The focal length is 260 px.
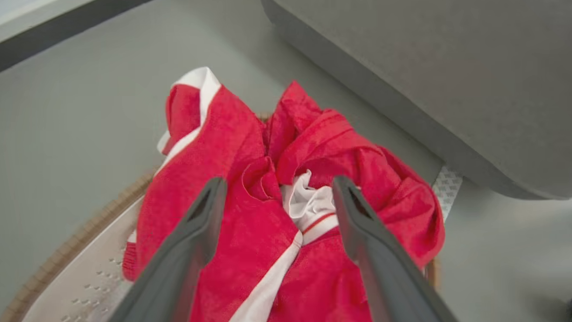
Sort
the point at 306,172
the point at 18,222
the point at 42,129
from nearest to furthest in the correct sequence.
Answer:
the point at 306,172, the point at 18,222, the point at 42,129

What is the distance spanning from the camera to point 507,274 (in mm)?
401

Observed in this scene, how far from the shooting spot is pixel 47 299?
16.5 cm

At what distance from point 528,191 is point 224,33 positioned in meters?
0.55

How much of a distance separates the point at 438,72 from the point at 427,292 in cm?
32.6

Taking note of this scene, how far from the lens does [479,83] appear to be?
296mm

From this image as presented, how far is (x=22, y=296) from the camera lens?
15.1cm

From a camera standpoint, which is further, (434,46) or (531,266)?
(531,266)

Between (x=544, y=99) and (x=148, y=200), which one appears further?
(x=544, y=99)

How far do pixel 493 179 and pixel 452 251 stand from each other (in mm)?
119

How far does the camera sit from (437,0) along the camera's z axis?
0.891ft

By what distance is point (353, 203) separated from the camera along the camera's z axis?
93 millimetres

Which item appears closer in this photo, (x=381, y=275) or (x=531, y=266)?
(x=381, y=275)

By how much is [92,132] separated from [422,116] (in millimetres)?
472

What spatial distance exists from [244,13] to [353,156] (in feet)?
1.50

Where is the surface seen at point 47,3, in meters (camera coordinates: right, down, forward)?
(-0.355, -0.236, 0.361)

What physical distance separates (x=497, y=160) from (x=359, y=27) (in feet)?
0.81

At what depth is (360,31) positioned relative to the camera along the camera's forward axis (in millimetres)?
346

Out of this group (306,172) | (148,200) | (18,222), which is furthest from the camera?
(18,222)

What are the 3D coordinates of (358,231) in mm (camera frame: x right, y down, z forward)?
(22, 21, 81)

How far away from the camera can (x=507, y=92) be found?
11.20 inches

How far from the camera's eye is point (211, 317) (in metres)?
0.21

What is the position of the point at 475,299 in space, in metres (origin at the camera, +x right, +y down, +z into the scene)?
(0.270, 0.198, 0.374)
